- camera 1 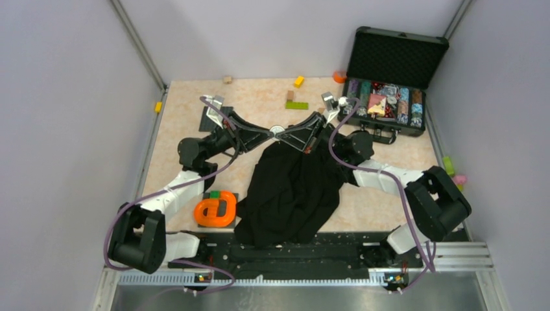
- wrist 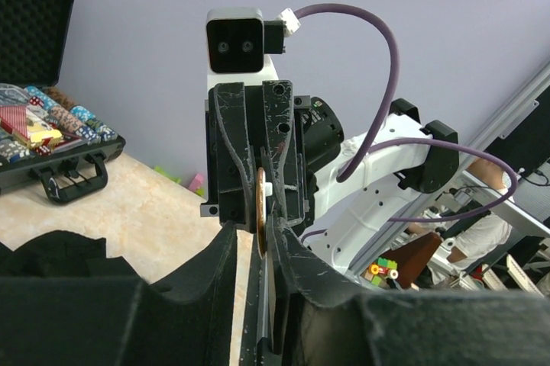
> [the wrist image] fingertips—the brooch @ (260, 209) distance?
0.8cm
